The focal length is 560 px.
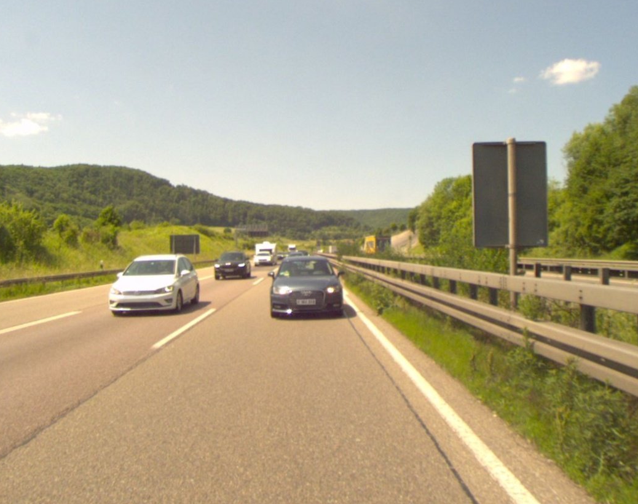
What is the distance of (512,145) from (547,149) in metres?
0.72

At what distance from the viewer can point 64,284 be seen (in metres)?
27.0

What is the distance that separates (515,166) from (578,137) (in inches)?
2398

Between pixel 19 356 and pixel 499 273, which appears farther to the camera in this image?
pixel 499 273

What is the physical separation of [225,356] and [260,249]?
5737 centimetres

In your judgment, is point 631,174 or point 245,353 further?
point 631,174

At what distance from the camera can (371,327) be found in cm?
1185

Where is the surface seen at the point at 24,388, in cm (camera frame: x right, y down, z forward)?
(-385, 178, 716)

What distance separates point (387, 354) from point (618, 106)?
59.4m

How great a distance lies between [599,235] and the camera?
4652 centimetres

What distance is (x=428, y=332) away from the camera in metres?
9.78

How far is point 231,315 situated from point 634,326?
11.4 metres

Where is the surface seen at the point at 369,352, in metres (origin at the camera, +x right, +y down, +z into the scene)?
(0.80, 1.62, 9.00)

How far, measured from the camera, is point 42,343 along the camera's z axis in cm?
1067

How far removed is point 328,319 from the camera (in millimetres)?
13348

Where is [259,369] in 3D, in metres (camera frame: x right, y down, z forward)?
(-0.86, 1.66, 7.90)

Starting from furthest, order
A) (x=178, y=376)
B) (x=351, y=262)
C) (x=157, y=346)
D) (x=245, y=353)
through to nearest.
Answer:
(x=351, y=262) → (x=157, y=346) → (x=245, y=353) → (x=178, y=376)

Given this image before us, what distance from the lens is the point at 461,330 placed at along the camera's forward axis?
888cm

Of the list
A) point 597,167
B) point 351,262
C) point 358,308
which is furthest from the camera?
point 597,167

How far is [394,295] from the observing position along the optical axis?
15.9 meters

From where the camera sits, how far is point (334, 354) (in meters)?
8.94

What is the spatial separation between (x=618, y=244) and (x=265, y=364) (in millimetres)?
45353

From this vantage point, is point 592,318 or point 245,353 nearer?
point 592,318
